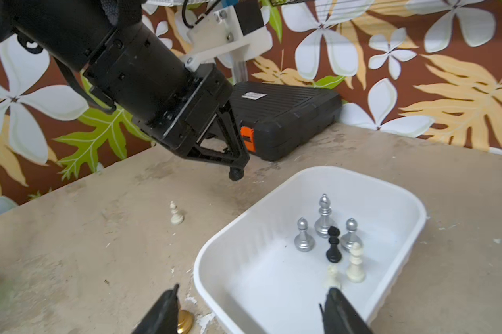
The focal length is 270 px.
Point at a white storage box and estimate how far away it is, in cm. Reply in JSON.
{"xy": [260, 281], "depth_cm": 31.6}
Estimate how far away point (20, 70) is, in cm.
54.7
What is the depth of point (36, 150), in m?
0.597
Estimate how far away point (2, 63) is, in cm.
52.8
